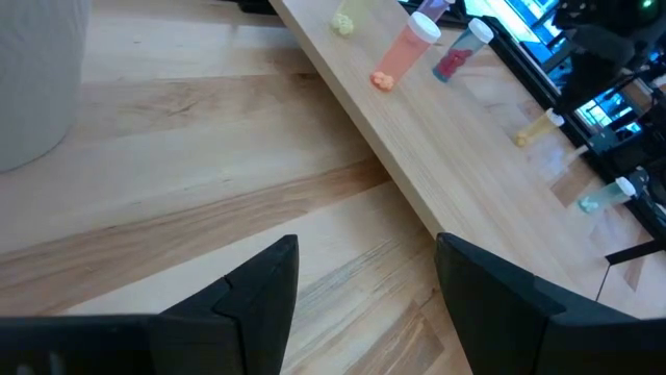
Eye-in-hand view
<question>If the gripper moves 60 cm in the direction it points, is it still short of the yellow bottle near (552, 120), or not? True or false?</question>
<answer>False.</answer>
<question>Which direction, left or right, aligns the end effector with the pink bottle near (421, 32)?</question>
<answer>right</answer>
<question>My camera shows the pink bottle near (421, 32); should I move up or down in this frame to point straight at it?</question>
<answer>up</answer>
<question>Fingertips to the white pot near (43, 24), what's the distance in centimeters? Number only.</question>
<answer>15.0</answer>
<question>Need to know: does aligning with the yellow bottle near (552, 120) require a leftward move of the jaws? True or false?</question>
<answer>False.</answer>
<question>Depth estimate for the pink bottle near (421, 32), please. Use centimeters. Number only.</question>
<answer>25.0</answer>
